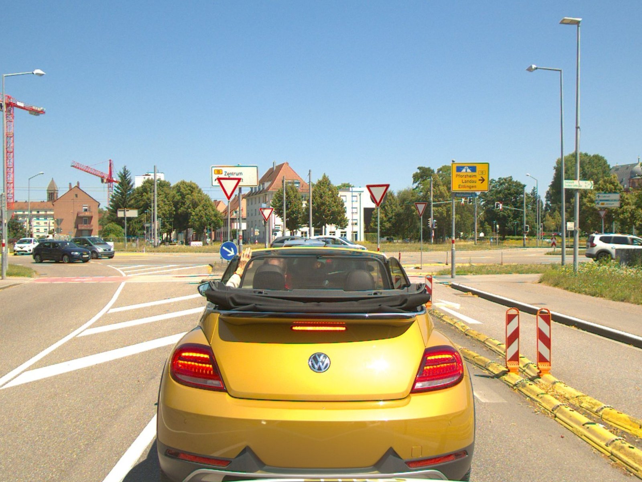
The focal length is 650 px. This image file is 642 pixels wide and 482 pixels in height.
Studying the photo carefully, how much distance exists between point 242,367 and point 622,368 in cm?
626

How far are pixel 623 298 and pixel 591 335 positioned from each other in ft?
15.6

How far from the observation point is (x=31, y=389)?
678 centimetres

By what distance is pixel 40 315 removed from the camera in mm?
13936

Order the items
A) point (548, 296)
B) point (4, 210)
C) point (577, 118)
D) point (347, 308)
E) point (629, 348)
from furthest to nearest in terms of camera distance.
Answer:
point (4, 210), point (577, 118), point (548, 296), point (629, 348), point (347, 308)

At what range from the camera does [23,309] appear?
15.4m

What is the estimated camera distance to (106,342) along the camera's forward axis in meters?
9.70

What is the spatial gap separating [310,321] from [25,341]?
844cm

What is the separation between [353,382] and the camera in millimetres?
3194

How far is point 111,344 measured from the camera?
9483mm

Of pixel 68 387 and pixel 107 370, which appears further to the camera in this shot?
pixel 107 370

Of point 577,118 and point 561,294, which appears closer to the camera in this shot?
point 561,294

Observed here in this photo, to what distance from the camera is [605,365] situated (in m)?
8.15

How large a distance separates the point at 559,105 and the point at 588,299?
795 inches

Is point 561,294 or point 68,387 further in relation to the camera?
point 561,294

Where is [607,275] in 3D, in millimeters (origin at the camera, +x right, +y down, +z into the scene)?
(8813, 1023, 19953)

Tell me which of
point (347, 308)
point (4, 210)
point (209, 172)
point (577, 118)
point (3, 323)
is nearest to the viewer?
point (347, 308)

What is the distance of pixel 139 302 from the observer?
52.7 feet

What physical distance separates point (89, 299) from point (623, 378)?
1411 cm

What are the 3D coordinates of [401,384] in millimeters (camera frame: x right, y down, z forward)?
(407, 685, 3262)

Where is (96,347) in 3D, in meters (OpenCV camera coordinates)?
(-3.21, 1.45, 9.25)

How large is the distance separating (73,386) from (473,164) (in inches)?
834

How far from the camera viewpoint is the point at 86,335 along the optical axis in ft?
34.9
